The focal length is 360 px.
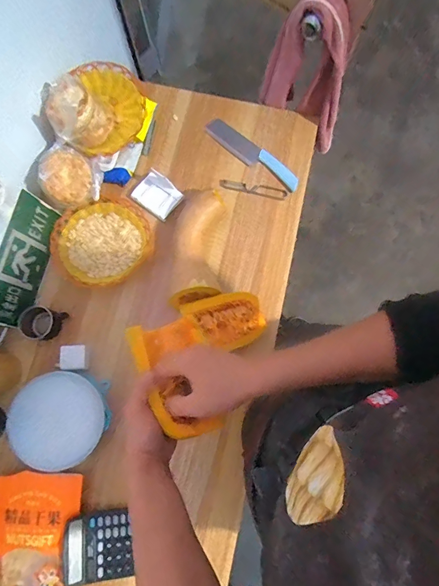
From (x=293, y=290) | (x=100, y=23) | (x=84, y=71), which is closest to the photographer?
(x=84, y=71)

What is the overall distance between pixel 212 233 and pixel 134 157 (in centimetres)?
26.3

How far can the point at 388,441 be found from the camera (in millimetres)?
247

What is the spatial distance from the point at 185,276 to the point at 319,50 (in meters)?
0.512

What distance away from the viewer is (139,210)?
0.830 meters

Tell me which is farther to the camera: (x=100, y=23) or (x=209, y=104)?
(x=100, y=23)

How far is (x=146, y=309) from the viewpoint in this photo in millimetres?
803

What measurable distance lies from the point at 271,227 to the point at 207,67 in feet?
4.195

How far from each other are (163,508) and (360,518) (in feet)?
0.862

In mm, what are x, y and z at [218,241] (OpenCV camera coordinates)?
(-2, -118, 833)

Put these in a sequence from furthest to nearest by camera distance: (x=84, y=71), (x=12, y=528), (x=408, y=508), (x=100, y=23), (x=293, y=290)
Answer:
1. (x=293, y=290)
2. (x=100, y=23)
3. (x=84, y=71)
4. (x=12, y=528)
5. (x=408, y=508)

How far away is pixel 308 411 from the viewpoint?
0.437m

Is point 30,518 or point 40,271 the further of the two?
point 40,271

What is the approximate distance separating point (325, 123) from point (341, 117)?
0.920 metres

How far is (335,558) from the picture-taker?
233 millimetres

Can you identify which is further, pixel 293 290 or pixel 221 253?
pixel 293 290

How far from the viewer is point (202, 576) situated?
381 mm

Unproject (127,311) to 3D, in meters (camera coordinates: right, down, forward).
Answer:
(-0.200, 0.040, 0.792)

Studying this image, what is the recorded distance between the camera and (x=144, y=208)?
83.4 cm

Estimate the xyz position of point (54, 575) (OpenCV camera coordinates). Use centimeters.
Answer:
(-30.9, 52.7, 68.2)

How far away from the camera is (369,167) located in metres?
1.684

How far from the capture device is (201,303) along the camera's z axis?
29.04 inches

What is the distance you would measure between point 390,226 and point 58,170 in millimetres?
1453
